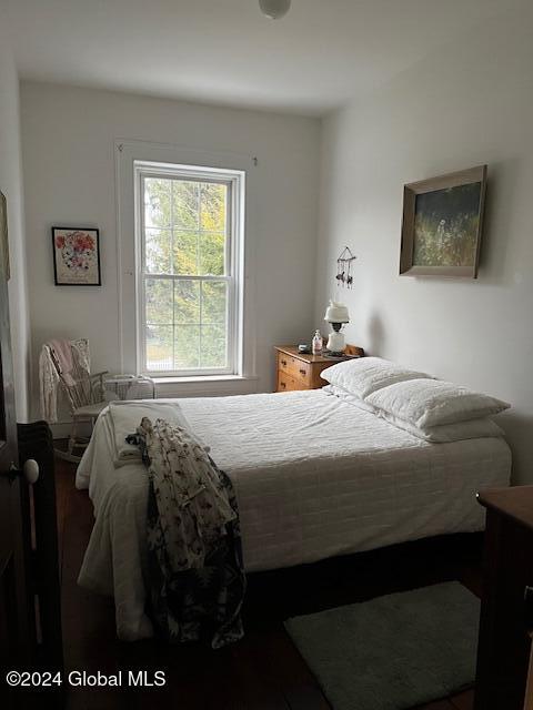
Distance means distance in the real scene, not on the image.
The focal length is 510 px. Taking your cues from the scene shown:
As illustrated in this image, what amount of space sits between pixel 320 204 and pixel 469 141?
1893 millimetres

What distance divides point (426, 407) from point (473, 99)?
177 centimetres

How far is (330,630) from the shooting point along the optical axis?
2.02 m

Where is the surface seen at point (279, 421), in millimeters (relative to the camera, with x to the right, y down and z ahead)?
(72, 371, 2873)

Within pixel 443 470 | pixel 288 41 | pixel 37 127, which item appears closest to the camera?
pixel 443 470

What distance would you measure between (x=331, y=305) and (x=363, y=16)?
6.45ft

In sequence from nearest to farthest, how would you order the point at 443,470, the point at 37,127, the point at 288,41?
1. the point at 443,470
2. the point at 288,41
3. the point at 37,127

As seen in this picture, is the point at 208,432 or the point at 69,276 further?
the point at 69,276

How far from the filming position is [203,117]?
4203 millimetres

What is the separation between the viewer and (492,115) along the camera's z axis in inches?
109

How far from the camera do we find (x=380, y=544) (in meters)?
2.30

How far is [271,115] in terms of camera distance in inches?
174

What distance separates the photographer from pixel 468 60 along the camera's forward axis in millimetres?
2904

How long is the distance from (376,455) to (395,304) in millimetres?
1577

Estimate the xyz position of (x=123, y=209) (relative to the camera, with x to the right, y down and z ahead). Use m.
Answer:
(-1.14, -1.17, 4.09)

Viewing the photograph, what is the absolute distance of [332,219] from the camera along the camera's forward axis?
448 cm

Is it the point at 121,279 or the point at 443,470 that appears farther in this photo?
the point at 121,279

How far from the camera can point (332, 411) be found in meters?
3.09

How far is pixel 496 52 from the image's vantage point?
271 centimetres

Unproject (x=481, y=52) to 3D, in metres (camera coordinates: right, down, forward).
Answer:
(1.18, -1.66, 2.81)

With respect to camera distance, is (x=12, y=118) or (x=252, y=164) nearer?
(x=12, y=118)

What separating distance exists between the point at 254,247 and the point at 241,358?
3.26ft

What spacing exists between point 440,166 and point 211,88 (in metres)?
1.82
